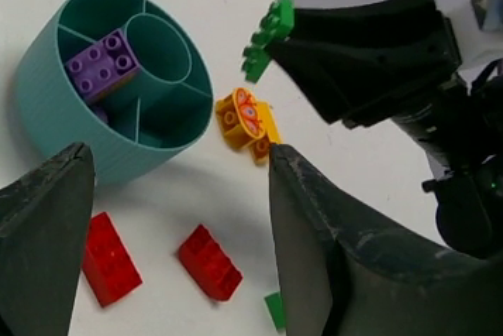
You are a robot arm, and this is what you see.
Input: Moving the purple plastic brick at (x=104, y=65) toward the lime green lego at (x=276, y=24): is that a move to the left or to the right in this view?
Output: right
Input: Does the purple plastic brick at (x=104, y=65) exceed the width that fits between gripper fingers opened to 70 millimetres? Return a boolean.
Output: False
